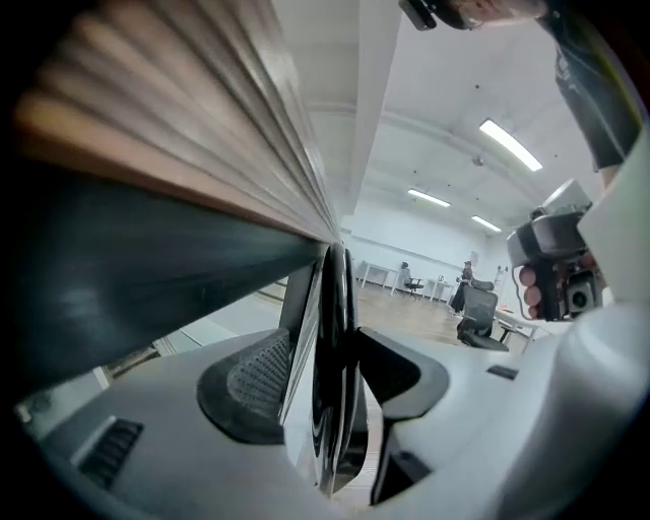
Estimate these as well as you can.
**At what distance from the camera does the point at (412,204) appear in feet? Round it. Use a full sentence.**
The point at (412,204) sits 15 ft from the camera.

**Of the two, the point at (415,226) and the point at (443,139), which one is farther back? Use a full sentence.**
Ranking the point at (415,226) and the point at (443,139) by depth, the farther comes out as the point at (415,226).

**Distance of the point at (384,269) from the lens in feet? Round it. Use a full sentence.**
From the viewpoint of this photo, the point at (384,269) is 16 ft away.

**Estimate the distance between the camera and the point at (454,262). [feet] Round it. Use a full sentence.**
The point at (454,262) lies at roughly 15 ft from the camera.

**Range to the point at (395,126) in feet? Round it. Use a full sentence.**
The point at (395,126) has a depth from the camera of 7 ft.

**In this picture, how far from the camera is the point at (385,125) in feet? Round it. Use a full sentence.**
Looking through the camera, the point at (385,125) is about 7 ft away.

